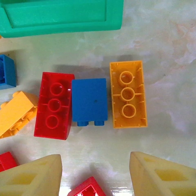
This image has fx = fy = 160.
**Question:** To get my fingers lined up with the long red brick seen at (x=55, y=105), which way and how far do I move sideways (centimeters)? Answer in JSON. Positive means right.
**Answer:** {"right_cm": -3.9}

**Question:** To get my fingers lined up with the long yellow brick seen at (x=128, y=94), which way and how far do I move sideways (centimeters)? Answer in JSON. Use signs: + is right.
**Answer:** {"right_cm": 3.4}

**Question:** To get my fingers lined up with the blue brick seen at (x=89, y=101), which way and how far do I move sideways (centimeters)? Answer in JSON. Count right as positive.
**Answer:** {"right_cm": -0.5}

